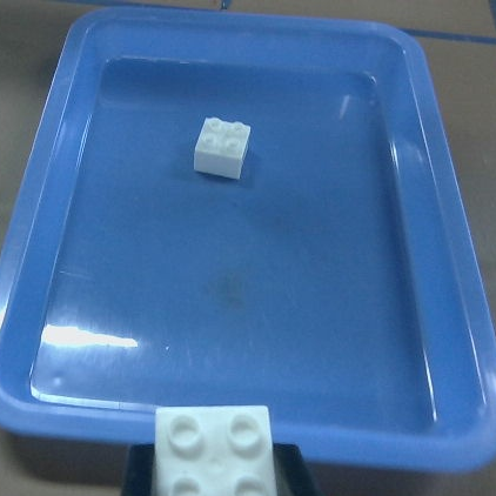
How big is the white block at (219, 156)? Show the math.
Actual size: about 3.6 cm
Opposite edges: (216, 174), (226, 123)
Size in the image = sqrt((226 - 216)^2 + (174 - 123)^2) = 52 px
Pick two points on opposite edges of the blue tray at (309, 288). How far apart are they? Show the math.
Actual size: about 26.1 cm
Opposite edges: (14, 211), (473, 253)
Size in the image = sqrt((473 - 14)^2 + (253 - 211)^2) = 461 px
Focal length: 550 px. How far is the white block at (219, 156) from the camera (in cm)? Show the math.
Distance = focal length * actual size / size in the image = 550 * 3.6 / 52 = 38.1 cm
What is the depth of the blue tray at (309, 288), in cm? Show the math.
Distance = focal length * actual size / size in the image = 550 * 26.1 / 461 = 31.1 cm
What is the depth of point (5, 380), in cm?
27.2
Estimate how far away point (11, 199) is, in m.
0.366
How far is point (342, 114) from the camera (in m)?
0.410
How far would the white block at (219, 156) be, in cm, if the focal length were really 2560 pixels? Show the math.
Distance = focal length * actual size / size in the image = 2560 * 3.6 / 52 = 177.2 cm
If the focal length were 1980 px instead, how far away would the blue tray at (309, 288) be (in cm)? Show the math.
Distance = focal length * actual size / size in the image = 1980 * 26.1 / 461 = 112.1 cm
